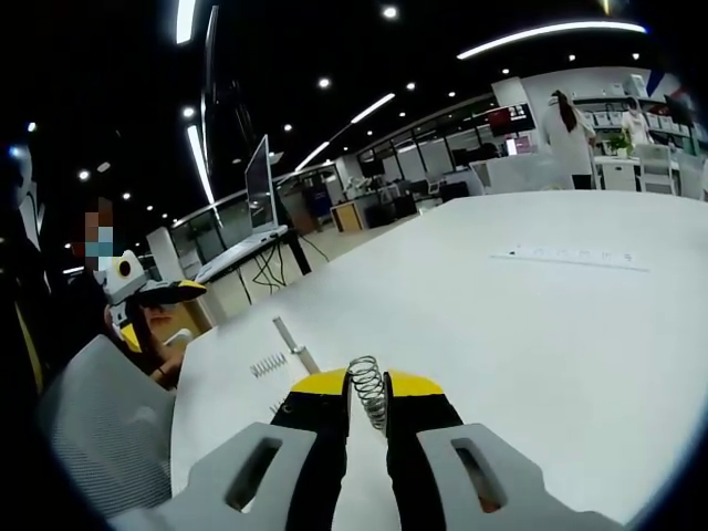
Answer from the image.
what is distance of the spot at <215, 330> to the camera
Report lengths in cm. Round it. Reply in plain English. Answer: Measured from the camera, the spot at <215, 330> is 49 centimeters away.
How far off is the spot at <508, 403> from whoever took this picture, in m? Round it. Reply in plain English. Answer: Along the camera's viewing axis, the spot at <508, 403> is 0.13 meters out.
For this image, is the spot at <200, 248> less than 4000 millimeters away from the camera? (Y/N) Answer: N
